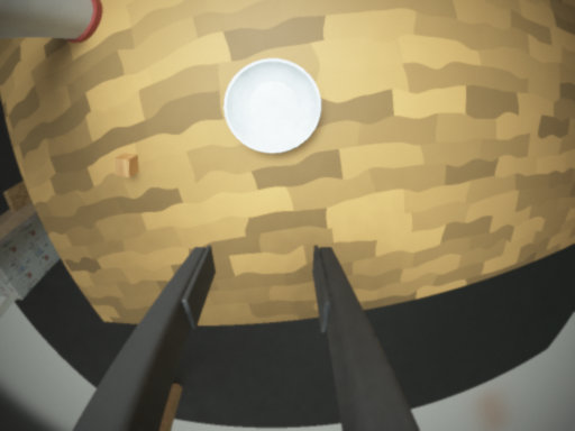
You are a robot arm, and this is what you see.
The forward offset of the bowl at 272,106 from the gripper's fingertips along the gripper's pointing direction is 28.0cm.
The left-right offset of the block at 126,165 with respect to the end effector is 24.6cm left.
The separation between the fingertips and the surface at 312,216 measures 31.8cm.
Ignoring sideways offset, the block at 126,165 is ahead of the fingertips along the tool axis by 26.3cm.
